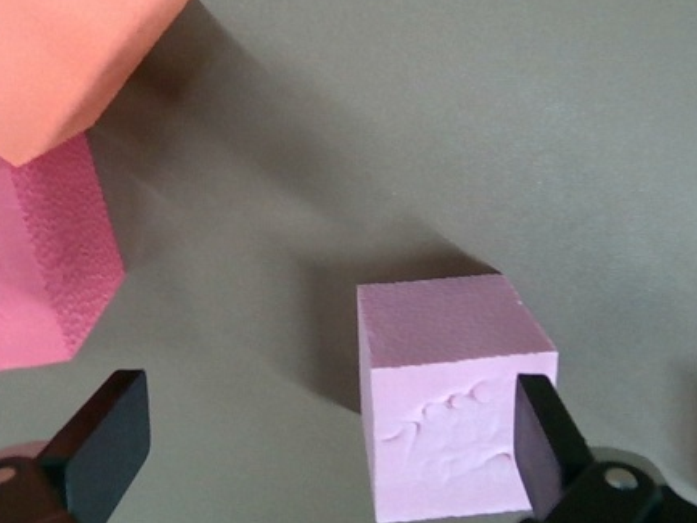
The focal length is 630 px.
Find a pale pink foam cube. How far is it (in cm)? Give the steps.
Pixel: (446, 343)
Endpoints: (450, 279), (470, 513)
Span in pixels = √((470 - 450)² + (513 - 279)²) = 235 px
Actual span ≈ 8.2 cm
Distance = focal length · actual span / span in pixels = 630 · 8.2 / 235 = 22.0 cm
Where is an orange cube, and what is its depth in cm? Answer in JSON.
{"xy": [2, 4], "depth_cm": 15.4}
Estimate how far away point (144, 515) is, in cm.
27.0
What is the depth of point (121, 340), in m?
0.25
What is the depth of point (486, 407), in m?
0.20
